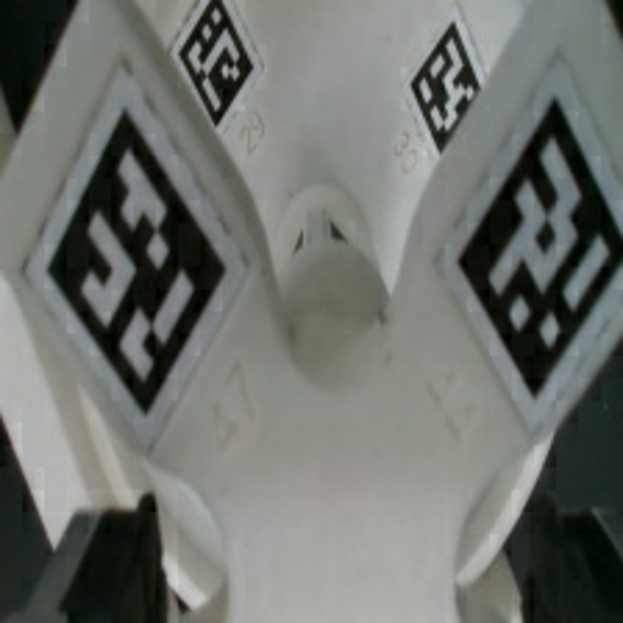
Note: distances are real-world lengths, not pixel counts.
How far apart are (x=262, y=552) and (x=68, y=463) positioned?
0.431 feet

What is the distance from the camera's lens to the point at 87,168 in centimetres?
6.6

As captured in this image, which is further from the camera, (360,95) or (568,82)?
(360,95)

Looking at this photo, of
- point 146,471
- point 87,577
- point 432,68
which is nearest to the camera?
point 87,577

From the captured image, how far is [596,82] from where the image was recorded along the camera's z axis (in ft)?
0.218

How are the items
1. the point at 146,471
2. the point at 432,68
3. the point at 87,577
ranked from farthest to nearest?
the point at 146,471, the point at 432,68, the point at 87,577

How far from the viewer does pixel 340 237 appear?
14.5 centimetres

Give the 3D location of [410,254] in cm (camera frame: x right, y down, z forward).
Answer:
(1.6, -0.5, 7.3)

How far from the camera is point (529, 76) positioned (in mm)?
67

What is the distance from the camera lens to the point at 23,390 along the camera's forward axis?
168mm

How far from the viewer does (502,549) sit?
206mm

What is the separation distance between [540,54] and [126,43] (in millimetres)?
61

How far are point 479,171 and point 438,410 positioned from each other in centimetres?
2.3

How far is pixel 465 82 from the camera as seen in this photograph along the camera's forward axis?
0.171 m

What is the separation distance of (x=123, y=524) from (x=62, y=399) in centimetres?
12.2

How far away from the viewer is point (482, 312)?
72 millimetres

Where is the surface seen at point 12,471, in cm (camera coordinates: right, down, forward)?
(-14.1, 4.3, 20.4)

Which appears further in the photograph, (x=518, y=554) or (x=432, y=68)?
(x=518, y=554)

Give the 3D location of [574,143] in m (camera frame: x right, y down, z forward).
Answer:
(0.040, -0.014, 0.068)

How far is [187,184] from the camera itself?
6.7 centimetres

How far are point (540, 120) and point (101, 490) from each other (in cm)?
17.9
